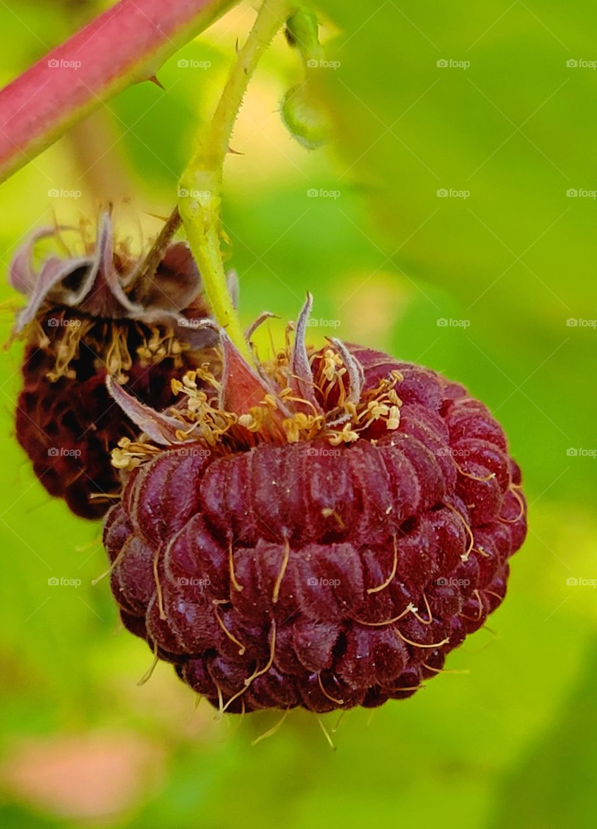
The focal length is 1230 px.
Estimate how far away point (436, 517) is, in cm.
5.6
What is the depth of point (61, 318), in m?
0.068
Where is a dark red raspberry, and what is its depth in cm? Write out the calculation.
Pixel: (314, 529)
Endpoints: (111, 575), (519, 476)
Apparent size = sqrt((519 - 111)^2 + (575 - 476)^2) = 420 px
True size: about 1.9 cm
Depth = focal length * true size / apparent size = 1230 * 1.9 / 420 = 5.6 cm
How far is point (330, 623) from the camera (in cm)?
5.5
